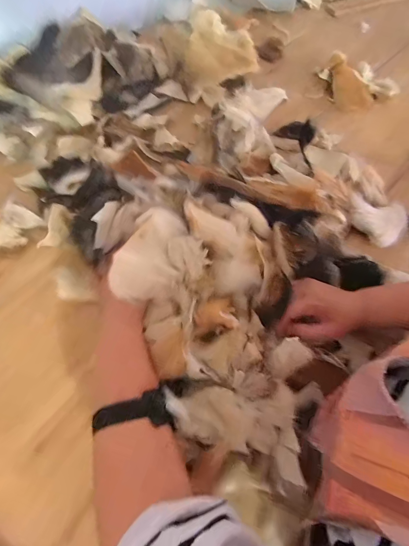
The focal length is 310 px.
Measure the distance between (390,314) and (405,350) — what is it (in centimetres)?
10.5

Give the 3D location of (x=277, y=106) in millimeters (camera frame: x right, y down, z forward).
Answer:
(158, -362, 632)

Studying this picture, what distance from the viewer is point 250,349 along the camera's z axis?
0.356 meters

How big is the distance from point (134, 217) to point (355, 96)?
55.9cm

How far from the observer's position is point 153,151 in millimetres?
565

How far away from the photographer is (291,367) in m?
0.384

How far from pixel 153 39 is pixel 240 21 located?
234mm

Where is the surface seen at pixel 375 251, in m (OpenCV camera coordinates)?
(0.286, -0.040, 0.510)

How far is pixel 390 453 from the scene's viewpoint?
0.769 feet

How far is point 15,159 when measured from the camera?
0.564 meters

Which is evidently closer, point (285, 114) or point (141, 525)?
point (141, 525)

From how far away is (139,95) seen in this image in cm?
63.2

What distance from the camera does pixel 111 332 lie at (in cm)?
44.8

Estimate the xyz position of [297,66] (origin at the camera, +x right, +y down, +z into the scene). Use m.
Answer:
(0.219, -0.487, 0.679)

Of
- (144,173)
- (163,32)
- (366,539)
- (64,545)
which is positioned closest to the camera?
(366,539)

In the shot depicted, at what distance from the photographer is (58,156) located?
56.8cm

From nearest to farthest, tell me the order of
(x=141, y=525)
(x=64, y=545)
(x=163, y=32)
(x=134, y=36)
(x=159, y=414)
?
(x=141, y=525) < (x=159, y=414) < (x=64, y=545) < (x=163, y=32) < (x=134, y=36)

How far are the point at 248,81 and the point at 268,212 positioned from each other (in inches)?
14.49

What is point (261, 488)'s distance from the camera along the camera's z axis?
376 millimetres

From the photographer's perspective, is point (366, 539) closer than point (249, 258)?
Yes

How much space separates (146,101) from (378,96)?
507 millimetres

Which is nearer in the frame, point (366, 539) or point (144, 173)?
point (366, 539)

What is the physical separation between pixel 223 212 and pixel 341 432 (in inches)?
11.63
